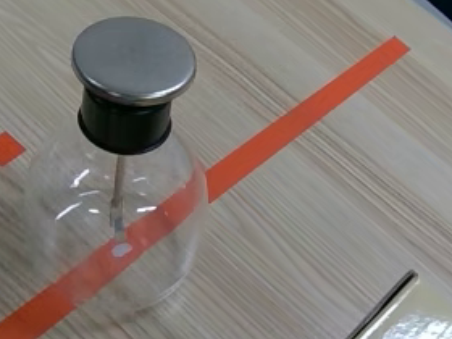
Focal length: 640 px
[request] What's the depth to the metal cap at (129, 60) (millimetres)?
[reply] Close to 260 millimetres.
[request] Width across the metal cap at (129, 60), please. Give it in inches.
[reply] It's about 2.0 inches across.
